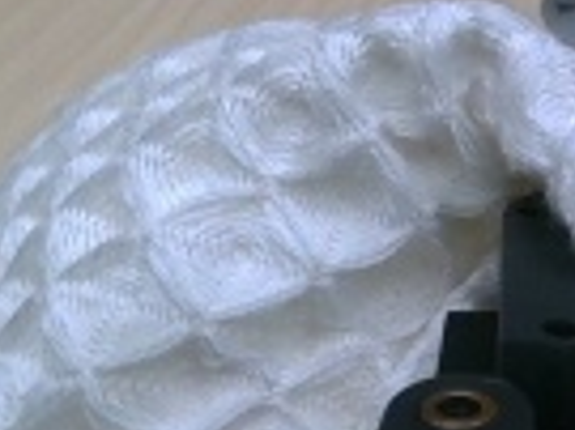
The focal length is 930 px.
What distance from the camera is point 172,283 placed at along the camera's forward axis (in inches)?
5.43

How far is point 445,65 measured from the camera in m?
0.104

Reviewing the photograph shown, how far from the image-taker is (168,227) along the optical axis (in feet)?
0.467

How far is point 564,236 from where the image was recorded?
3.66 inches

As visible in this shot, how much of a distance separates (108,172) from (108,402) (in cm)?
3.5

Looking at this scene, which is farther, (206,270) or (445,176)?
(206,270)

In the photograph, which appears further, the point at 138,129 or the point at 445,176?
the point at 138,129

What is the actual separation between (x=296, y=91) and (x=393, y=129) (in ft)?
0.058

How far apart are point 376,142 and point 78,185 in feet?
0.182

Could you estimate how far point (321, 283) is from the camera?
0.428ft

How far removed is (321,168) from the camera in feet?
0.425

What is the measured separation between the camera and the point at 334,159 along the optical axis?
12.8 cm

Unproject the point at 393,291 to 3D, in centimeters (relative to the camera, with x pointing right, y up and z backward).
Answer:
(1.5, -1.1, -13.0)

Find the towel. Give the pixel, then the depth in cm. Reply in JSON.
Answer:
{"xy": [266, 329], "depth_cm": 13.5}

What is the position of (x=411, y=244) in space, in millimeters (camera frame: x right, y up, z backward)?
(17, -4, -125)

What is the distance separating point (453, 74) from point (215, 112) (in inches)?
1.91

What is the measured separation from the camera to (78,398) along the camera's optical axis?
141mm

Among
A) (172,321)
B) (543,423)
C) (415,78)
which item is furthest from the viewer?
(172,321)
